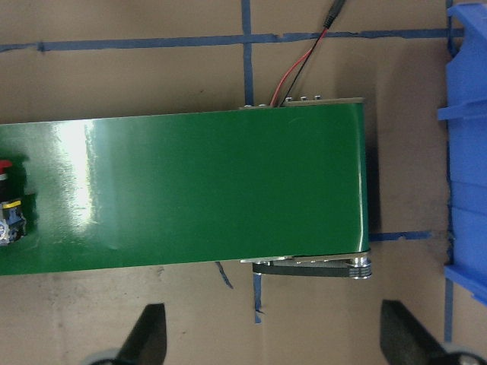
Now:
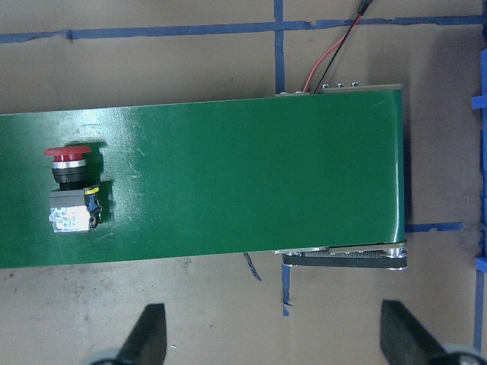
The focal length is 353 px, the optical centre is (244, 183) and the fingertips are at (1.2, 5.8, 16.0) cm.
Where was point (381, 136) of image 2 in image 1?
[344, 148]
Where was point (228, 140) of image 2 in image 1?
[191, 152]
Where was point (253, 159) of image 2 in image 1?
[216, 170]
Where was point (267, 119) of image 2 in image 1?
[230, 132]
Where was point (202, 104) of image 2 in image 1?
[165, 117]
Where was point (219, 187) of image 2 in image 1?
[182, 198]
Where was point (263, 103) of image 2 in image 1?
[226, 115]
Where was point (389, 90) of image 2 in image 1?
[351, 104]
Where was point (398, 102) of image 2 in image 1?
[360, 115]
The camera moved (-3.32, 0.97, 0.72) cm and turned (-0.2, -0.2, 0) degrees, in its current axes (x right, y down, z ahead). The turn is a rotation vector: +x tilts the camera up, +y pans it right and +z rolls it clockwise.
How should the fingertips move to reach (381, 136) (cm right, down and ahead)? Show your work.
In image 1: (344, 148)
Lens distortion: small
With the camera's turn undone = (344, 148) rotated by (0.2, 0.2, 0) degrees = (345, 147)
Disparity in x = 345 - 381 = -36 px
Pixels from centre = 345 - 244 = 101 px
Depth = (focal length * move right - pixels from centre * move ahead) / disparity = (353 * (-3.32) - 101 * 0.72) / (-36) = (-1171.96 - 72.72) / (-36) = -1244.68 / (-36) = 34.6 cm
Right of the camera = (x - centre x) * depth / focal length = (381 - 244) * 34.6 / 353 = 13.4 cm
Down from the camera = (y - centre y) * depth / focal length = (136 - 183) * 34.6 / 353 = -4.6 cm
Offset = (right, down, depth) - fingertips = (13.4, -4.6, 34.6) - (1.2, 5.8, 16.0) = (12.2, -10.4, 18.6) cm
Between the fingers? no
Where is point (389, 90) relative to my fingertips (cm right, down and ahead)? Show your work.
In image 1: (351, 104)
Lens distortion: small
With the camera's turn undone = (351, 104) rotated by (0.2, 0.2, 0) degrees = (352, 103)
Disparity in x = 352 - 389 = -37 px
Pixels from centre = 352 - 244 = 108 px
Depth = (focal length * move right - pixels from centre * move ahead) / disparity = (353 * (-3.32) - 108 * 0.72) / (-37) = (-1171.96 - 77.76) / (-37) = -1249.72 / (-37) = 33.8 cm
Right of the camera = (x - centre x) * depth / focal length = (389 - 244) * 33.8 / 353 = 13.9 cm
Down from the camera = (y - centre y) * depth / focal length = (90 - 183) * 33.8 / 353 = -8.9 cm
Offset = (right, down, depth) - fingertips = (13.9, -8.9, 33.8) - (1.2, 5.8, 16.0) = (12.7, -14.7, 17.8) cm
Between the fingers? no
